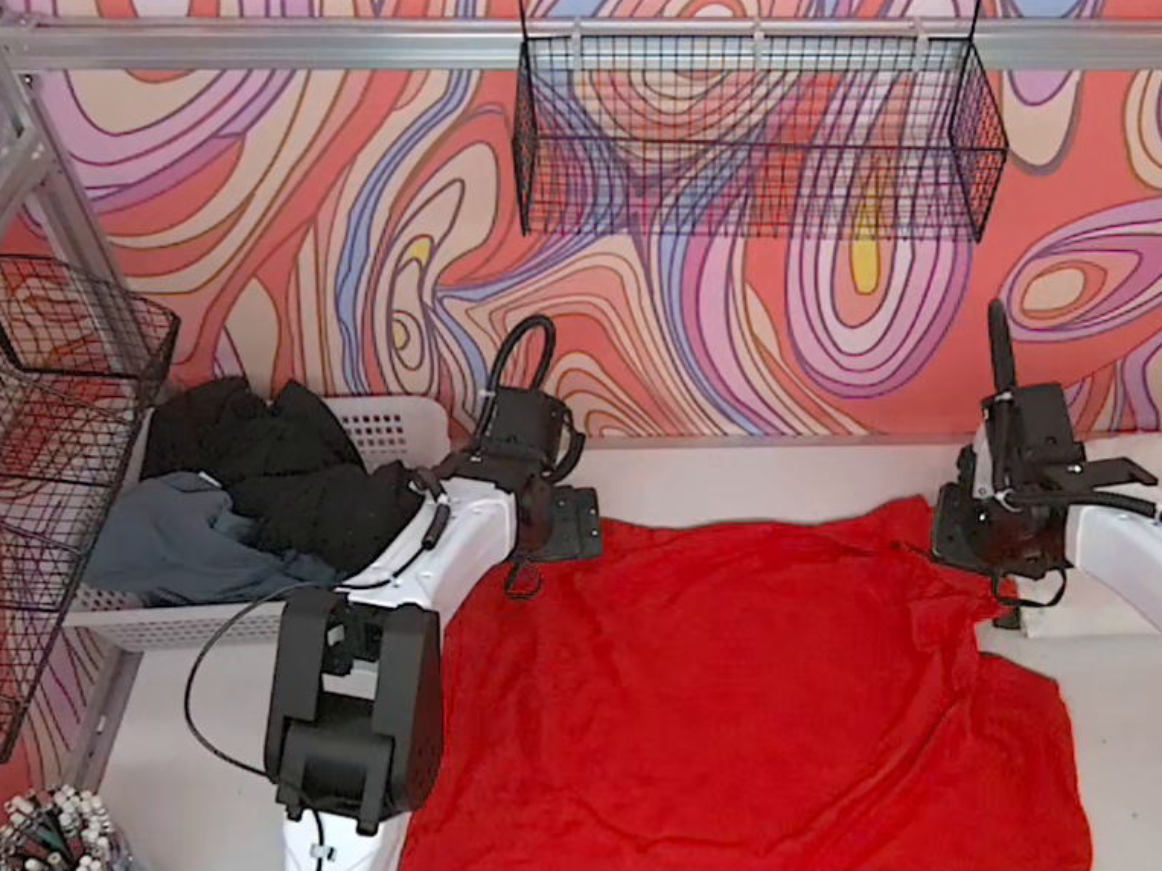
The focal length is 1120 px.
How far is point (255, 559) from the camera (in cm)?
100.9
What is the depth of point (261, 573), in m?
1.018
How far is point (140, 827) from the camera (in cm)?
101.1
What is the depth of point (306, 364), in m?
1.206
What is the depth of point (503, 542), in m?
0.829
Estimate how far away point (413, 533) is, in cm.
75.4
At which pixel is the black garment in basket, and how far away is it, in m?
(296, 468), 1.079 m
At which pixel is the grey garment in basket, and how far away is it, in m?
(165, 541), 1.013 m
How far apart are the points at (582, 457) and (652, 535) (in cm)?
14.7
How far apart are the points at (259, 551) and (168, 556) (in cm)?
7.9
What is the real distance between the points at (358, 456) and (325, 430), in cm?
4.3
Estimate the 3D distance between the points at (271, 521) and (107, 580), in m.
0.164
